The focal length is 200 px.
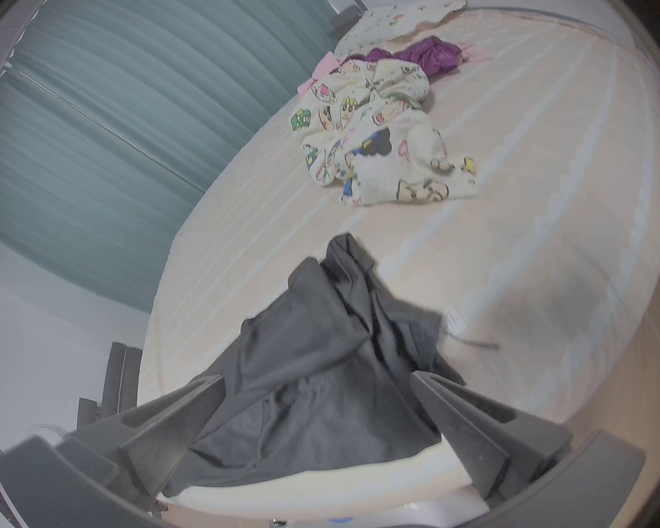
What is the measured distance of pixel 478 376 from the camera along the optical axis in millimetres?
104

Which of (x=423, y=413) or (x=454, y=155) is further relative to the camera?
(x=454, y=155)

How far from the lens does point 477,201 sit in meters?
0.159

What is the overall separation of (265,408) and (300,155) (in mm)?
463

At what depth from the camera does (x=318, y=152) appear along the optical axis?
31.9 centimetres

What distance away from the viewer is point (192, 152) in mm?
1176

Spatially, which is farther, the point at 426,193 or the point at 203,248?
the point at 203,248

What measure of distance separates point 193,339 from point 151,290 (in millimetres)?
2055

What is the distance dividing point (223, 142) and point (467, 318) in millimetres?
1682

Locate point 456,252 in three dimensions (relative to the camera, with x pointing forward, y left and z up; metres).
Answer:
(0.152, -0.103, 0.010)

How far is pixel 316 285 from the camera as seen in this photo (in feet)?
0.623

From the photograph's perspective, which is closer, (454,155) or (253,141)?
(454,155)

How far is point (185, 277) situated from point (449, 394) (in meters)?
0.705

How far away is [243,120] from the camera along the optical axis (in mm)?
1199

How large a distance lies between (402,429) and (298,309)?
0.439 ft

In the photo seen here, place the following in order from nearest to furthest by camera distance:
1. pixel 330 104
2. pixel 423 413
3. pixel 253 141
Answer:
pixel 423 413 < pixel 330 104 < pixel 253 141

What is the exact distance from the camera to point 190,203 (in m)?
1.389

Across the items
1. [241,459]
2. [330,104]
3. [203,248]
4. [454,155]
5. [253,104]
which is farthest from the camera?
[253,104]

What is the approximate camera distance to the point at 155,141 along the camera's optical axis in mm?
1000

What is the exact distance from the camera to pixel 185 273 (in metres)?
0.583

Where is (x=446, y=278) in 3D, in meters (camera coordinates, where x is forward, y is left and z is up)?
(0.148, -0.091, -0.010)

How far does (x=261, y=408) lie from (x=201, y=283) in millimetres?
388

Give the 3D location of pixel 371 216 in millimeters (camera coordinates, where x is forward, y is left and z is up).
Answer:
(224, -47, 53)
